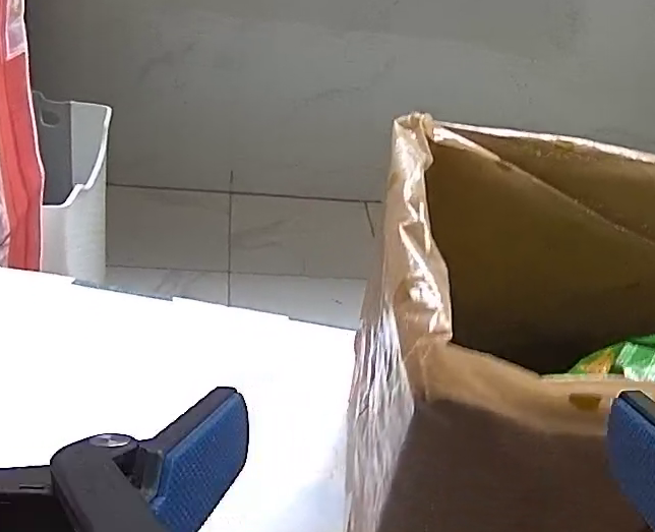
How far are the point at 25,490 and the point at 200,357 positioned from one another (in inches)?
17.70

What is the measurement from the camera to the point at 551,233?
1.304ft

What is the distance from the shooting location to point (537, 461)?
23.8 cm

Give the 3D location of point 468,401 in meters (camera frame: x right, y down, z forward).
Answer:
(0.042, 0.041, 0.227)

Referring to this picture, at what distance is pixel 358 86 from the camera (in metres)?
1.55

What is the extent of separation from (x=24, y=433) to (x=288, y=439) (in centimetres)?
17.2

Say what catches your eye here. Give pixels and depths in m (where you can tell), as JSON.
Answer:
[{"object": "green packet", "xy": [654, 361]}, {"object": "lined box", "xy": [492, 492], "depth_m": 0.251}]

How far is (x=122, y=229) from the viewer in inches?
59.63

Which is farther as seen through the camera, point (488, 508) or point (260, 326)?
point (260, 326)

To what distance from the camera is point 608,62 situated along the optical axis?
1554 mm

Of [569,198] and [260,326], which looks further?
[260,326]

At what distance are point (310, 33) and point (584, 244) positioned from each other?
1172mm

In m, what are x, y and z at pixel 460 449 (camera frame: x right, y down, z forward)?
(0.042, 0.059, 0.238)

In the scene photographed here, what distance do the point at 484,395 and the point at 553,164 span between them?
0.20 metres

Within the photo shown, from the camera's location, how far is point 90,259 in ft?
3.73

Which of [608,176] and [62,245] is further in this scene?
[62,245]

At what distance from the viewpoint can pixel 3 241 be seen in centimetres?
74.5

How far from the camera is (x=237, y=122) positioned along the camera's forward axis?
1.58 metres
